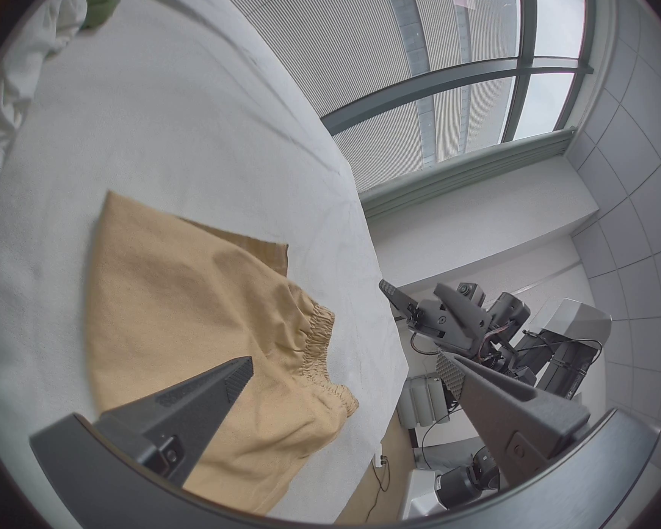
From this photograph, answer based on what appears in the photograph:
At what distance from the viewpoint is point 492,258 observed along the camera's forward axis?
5.262 ft

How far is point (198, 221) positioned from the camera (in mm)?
173

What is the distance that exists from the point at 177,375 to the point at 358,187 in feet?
5.93

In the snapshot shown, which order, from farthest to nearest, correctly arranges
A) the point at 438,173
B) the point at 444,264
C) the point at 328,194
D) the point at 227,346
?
the point at 444,264 > the point at 438,173 > the point at 328,194 > the point at 227,346

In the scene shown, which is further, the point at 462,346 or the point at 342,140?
the point at 342,140

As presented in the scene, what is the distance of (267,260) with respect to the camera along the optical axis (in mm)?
234

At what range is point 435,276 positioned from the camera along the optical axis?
1.76m

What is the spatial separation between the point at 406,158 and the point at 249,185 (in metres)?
1.59

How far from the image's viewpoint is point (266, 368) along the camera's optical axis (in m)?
0.15

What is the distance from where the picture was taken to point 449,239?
170.8 cm

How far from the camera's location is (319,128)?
32.84 inches

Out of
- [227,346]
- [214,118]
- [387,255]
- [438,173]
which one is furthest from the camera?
[387,255]

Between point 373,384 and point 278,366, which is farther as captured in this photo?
point 373,384

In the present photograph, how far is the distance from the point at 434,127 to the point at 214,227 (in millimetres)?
1663

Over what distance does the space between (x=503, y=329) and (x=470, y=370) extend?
230 millimetres

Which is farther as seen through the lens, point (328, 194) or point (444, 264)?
point (444, 264)

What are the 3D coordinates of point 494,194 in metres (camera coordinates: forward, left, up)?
(1.538, -1.651, 0.705)

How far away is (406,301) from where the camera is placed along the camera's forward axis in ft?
0.82

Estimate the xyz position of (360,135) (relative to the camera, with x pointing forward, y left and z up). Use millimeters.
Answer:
(1209, -203, 896)

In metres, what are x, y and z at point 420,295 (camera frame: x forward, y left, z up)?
(2.153, -1.052, -0.372)

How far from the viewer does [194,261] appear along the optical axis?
0.12 meters

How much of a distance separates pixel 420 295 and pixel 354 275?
1894 millimetres

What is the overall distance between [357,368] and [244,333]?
32.5 cm
